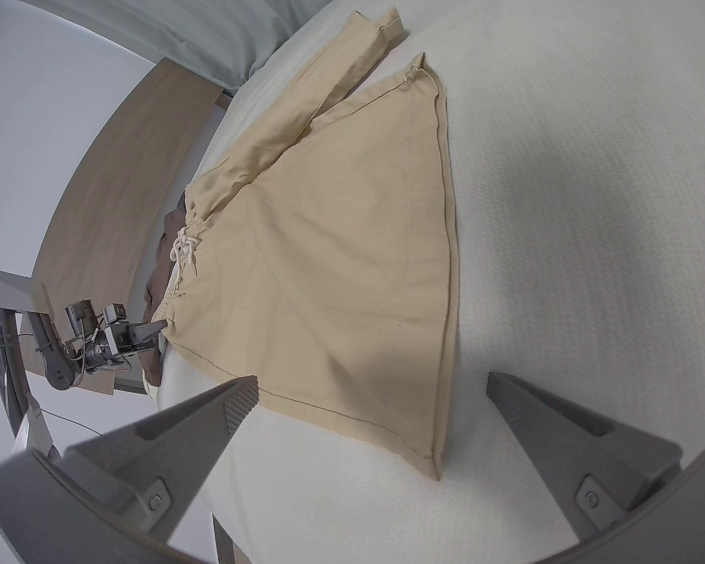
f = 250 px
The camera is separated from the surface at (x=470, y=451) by 3 inches.
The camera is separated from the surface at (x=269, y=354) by 7 inches.
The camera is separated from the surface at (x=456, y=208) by 4 inches.
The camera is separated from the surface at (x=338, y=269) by 6 inches.
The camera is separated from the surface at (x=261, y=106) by 18 inches.
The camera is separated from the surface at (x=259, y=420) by 7 inches.
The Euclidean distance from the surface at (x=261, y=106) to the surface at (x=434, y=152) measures 21 inches.
